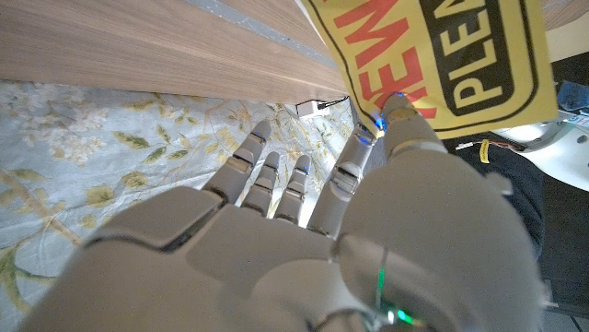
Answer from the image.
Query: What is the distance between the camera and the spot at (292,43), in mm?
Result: It's roughly 323 mm from the lens.
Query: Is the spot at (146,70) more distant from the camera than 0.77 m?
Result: No
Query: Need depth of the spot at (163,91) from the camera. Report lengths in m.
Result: 0.398 m or so.
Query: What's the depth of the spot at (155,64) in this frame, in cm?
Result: The camera is 29.9 cm from the spot at (155,64).
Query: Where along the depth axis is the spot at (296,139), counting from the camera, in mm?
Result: Roughly 727 mm from the viewpoint.
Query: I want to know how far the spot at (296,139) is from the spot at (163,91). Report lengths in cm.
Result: About 41.9 cm.
